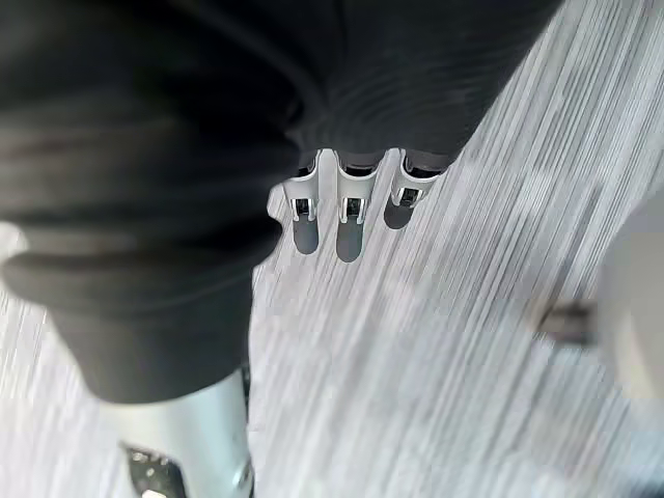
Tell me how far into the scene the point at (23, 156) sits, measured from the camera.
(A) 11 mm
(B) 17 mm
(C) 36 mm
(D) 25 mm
C
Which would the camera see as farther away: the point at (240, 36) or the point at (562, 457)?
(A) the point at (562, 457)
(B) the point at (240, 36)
A
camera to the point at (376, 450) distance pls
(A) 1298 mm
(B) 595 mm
B
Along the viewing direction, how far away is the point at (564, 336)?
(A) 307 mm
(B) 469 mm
B
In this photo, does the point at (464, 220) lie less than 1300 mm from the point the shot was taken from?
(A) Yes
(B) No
A
